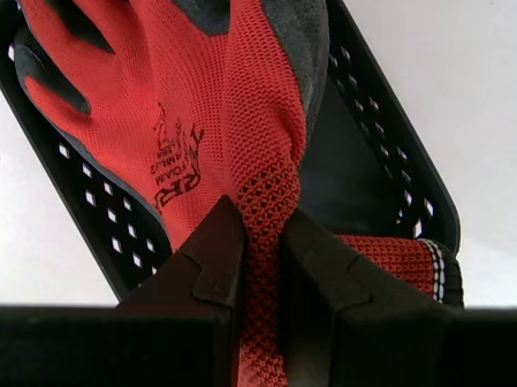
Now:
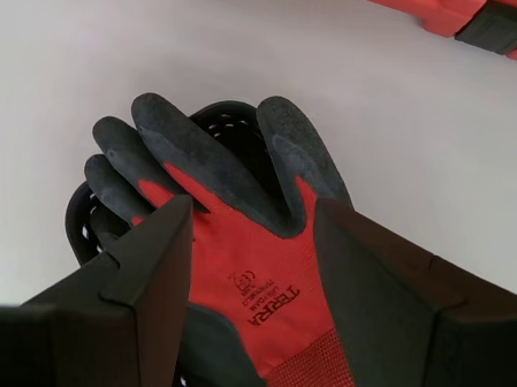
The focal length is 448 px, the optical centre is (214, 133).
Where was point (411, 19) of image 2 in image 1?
out of view
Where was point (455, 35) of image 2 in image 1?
out of view
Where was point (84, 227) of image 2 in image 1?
[11, 47]
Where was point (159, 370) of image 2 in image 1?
on the gripper
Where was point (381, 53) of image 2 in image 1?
out of view
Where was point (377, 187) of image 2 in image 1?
[411, 11]
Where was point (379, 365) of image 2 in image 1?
on the gripper
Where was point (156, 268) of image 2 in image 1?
on the gripper
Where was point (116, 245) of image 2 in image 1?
on the gripper
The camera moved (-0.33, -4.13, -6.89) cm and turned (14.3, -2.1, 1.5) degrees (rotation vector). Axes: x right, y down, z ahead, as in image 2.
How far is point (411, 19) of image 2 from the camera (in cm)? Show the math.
Same point in image 1: out of view, so can't triangulate
Depth ≈ 29.6 cm
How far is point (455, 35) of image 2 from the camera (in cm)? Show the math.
Same point in image 1: out of view, so can't triangulate
Depth ≈ 27.7 cm
